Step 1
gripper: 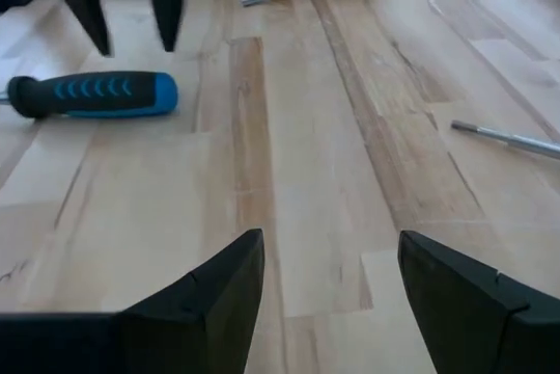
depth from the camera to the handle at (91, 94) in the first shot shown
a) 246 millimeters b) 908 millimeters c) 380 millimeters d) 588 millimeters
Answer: a
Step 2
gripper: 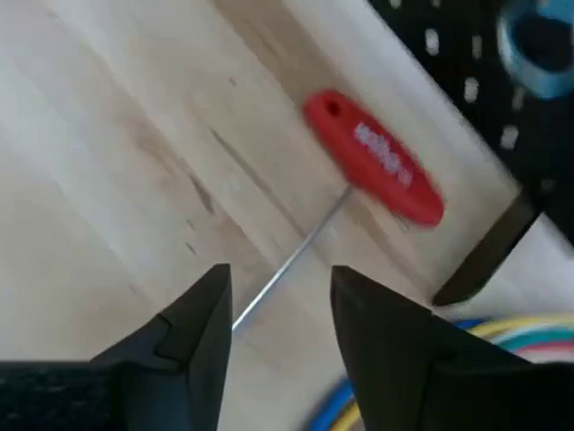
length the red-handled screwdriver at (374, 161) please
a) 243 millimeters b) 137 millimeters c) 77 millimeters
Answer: c
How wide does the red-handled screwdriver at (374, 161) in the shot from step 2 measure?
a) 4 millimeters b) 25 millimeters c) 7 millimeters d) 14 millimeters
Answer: b
